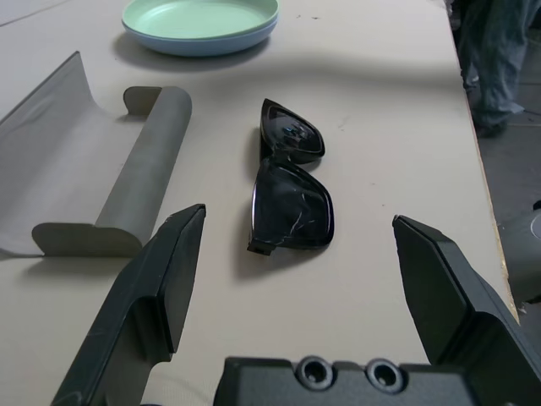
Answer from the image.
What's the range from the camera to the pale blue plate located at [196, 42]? approx. 34.1 centimeters
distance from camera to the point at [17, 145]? approx. 20.0 centimeters
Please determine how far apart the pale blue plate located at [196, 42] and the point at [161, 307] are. approx. 32.7 centimeters
